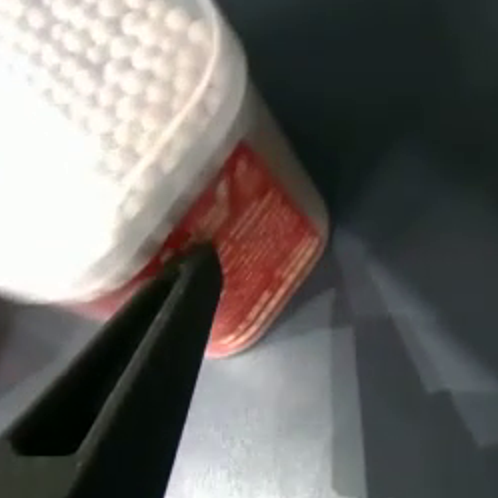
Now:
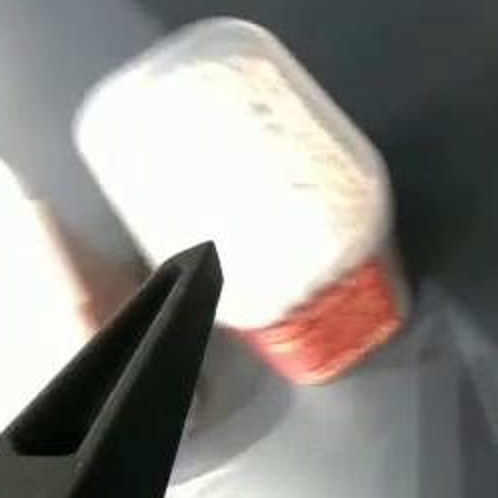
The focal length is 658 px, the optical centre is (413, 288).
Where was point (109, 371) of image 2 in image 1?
on the gripper
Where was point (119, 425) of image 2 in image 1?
on the gripper
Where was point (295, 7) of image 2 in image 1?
out of view
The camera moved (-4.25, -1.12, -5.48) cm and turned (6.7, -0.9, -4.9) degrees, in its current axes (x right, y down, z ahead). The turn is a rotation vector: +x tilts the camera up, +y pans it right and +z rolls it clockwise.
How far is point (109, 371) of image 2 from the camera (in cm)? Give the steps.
Same point in image 1: it moves with the camera, so can't triangulate
Depth by eye ≈ 9.2 cm
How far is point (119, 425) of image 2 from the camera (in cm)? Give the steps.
Same point in image 1: it moves with the camera, so can't triangulate
Depth by eye ≈ 8.3 cm
